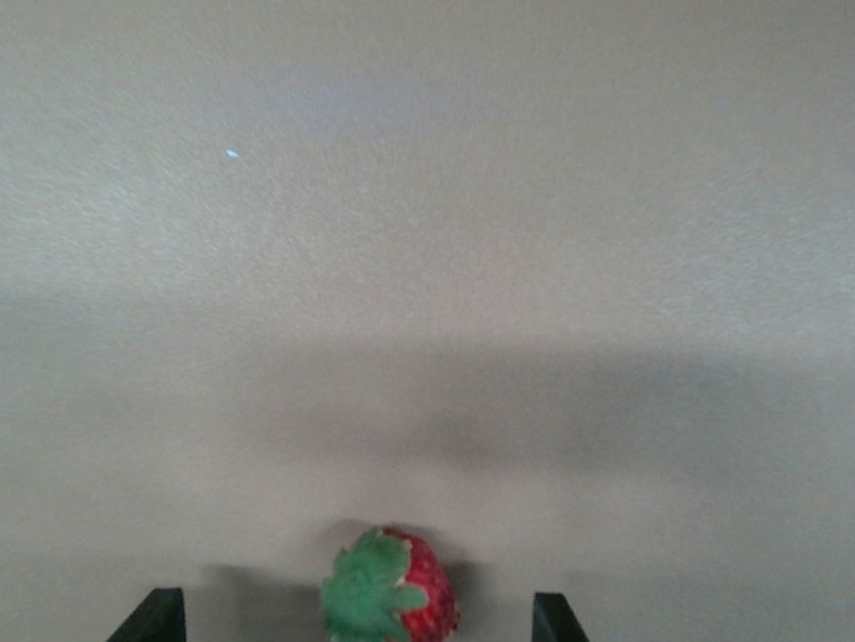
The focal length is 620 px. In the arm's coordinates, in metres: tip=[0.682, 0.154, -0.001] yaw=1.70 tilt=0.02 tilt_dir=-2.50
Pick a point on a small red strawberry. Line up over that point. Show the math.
Small red strawberry: at (390, 607)
Spot straight below the gripper: (365, 607)
Error right in the image ≈ 0.008 m
Error up in the image ≈ 0.007 m
Image right, in the arm's axes = (cos(yaw), sin(yaw)) = (cos(1.70), sin(1.70)) = (-0.129, 0.992)
Image up, in the arm's axes = (-sin(yaw), cos(yaw)) = (-0.992, -0.129)
Move = error right × image right + error up × image up = 0.008 × (-0.129, 0.992) + 0.007 × (-0.992, -0.129) = (-0.008, 0.007) m
Goal = tip + move = (0.682, 0.154) + (-0.008, 0.007) = (0.674, 0.161) m
Length of the move = √((-0.008)² + 0.007²) = 0.011 m
Already lined up (within 0.02 m)? 0.011 < 0.02, so yes
